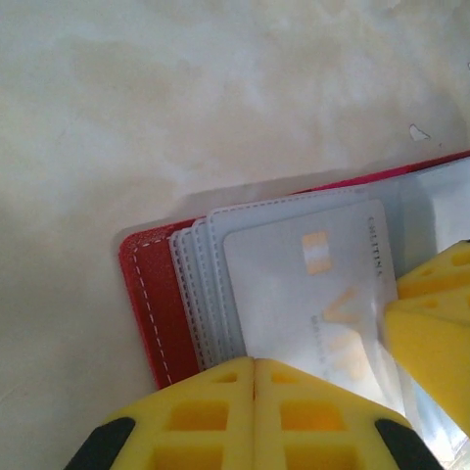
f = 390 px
> Quick check: fingertips to the pale grey credit card at (311, 284), along the approach axis, how far? Reply in plain English.
Close to 1.8cm.
> in my own camera frame should I move up or down so I'm pointing straight at the pale grey credit card at (311, 284)
Reply in plain English.
Nudge it up.
> Which side would I find the pale grey credit card at (311, 284) on relative to my fingers, left or right? Reply in plain English.
Right, I think.
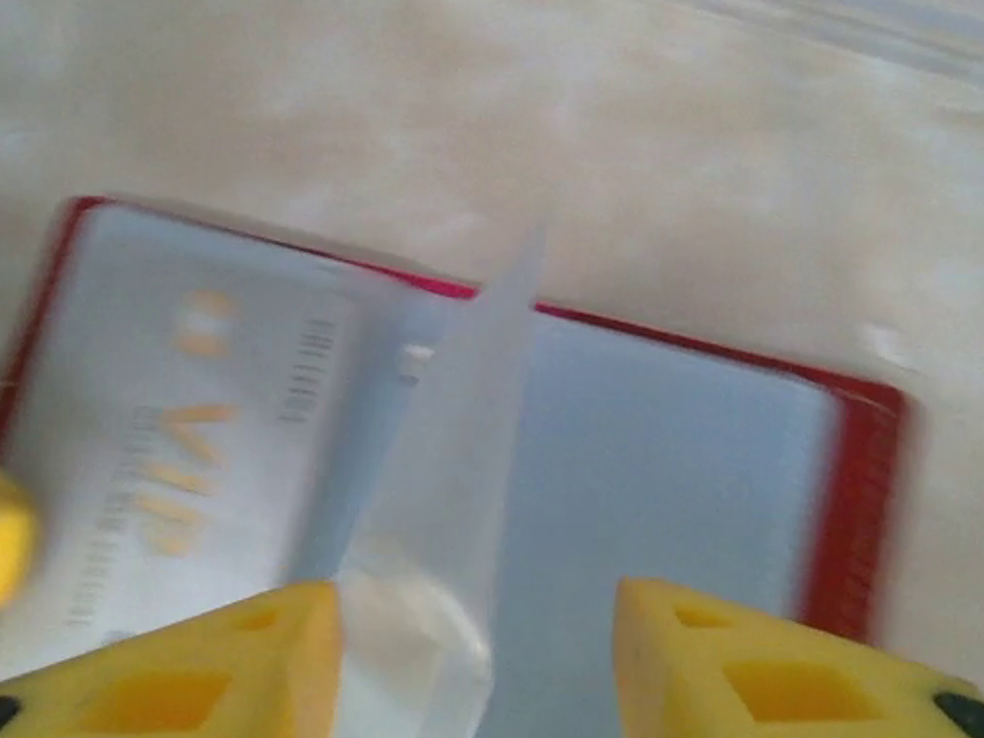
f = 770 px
> Quick check: fingertips to the credit card, along the approach axis, how far? Reply in plain English.
Close to 4.2cm.
> Which side would I find the credit card on relative to my fingers, left or right? Reply in plain English.
Left, I think.
